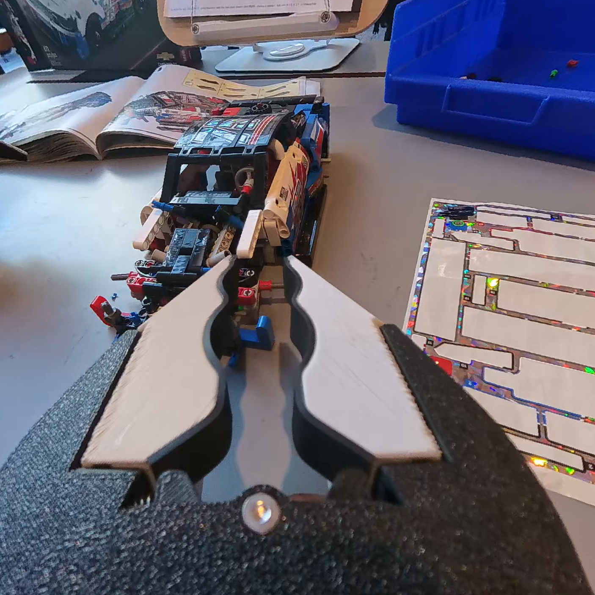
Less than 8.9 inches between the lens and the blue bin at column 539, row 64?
No.
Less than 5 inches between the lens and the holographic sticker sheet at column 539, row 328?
No.
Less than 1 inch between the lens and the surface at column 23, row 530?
No.
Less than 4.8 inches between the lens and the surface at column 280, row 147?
No.
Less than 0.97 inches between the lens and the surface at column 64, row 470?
No.
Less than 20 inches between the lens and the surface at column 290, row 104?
Yes.
